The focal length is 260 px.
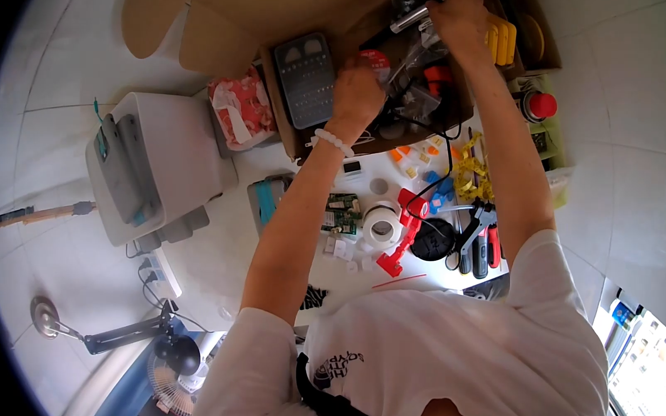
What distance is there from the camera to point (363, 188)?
466 mm

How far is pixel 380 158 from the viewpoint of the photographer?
442 mm

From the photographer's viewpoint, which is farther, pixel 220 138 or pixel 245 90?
pixel 220 138

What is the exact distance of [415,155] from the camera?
42.5 cm

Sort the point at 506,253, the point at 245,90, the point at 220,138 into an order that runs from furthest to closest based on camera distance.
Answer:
the point at 220,138, the point at 245,90, the point at 506,253

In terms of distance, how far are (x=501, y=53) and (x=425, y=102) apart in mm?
149

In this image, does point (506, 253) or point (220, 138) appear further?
point (220, 138)

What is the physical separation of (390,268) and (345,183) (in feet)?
0.597

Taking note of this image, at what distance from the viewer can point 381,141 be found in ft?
1.304

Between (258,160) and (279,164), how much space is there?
0.047m

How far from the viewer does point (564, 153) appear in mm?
320

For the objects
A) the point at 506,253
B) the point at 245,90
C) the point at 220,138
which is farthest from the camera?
the point at 220,138

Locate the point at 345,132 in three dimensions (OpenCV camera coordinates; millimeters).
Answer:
(14, -93, 303)

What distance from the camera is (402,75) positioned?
388 mm

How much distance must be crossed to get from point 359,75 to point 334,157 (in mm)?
120

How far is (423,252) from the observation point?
47.8 cm

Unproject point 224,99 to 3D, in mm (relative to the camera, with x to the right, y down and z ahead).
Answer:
(-177, -166, 349)

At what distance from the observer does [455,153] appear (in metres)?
0.409

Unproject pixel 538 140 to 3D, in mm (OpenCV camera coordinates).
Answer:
(397, -131, 364)

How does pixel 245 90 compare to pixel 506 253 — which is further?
pixel 245 90

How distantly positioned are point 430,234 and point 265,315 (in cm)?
35.7

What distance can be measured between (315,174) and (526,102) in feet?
1.003

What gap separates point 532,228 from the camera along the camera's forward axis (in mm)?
215
